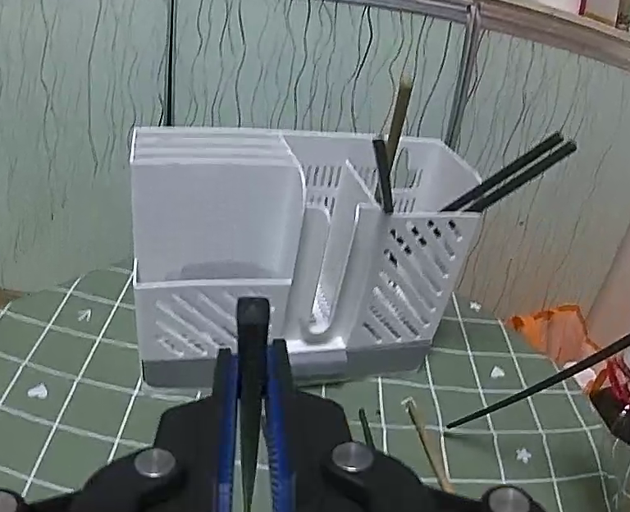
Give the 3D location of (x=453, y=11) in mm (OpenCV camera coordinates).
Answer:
(217, -361, 674)

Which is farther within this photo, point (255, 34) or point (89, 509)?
point (255, 34)

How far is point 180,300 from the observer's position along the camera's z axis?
32.0 centimetres

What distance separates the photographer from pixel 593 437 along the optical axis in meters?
0.382

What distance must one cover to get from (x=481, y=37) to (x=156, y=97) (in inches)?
20.25

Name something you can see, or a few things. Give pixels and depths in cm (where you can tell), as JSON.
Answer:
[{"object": "black chopstick", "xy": [250, 436]}, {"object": "bamboo chopstick", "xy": [429, 448], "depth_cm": 36.4}]

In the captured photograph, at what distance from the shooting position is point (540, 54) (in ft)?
2.282

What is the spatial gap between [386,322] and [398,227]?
0.090 m

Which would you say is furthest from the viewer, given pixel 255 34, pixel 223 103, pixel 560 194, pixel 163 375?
pixel 560 194

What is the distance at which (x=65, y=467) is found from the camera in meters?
0.291

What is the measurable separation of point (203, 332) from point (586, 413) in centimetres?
35.5

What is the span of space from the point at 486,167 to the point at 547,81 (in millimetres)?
179

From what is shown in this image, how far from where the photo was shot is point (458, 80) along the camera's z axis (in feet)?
2.385

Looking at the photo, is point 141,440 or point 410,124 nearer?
point 141,440

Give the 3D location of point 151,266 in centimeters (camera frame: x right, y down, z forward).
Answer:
(-10.8, 0.7, 32.3)

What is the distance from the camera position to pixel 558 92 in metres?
0.728

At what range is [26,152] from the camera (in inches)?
30.40

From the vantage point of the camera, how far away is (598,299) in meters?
0.960
